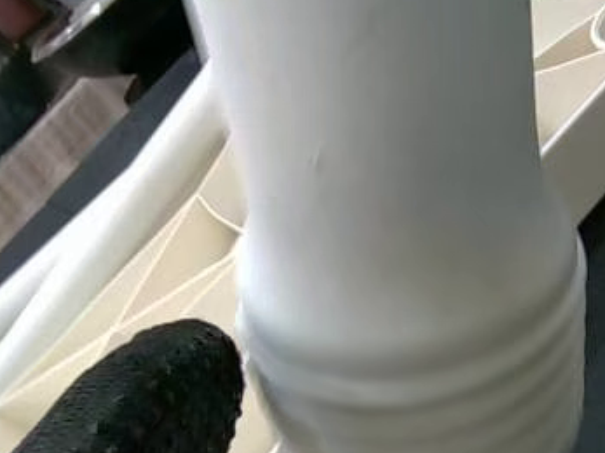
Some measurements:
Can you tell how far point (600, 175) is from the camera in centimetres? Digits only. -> 21.1
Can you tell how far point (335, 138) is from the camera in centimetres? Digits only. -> 6.9
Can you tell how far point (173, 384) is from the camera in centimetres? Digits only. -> 8.3
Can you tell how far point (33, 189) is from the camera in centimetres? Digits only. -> 100.2
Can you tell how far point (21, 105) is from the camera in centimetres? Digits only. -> 101.2
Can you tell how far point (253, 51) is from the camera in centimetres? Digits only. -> 6.9
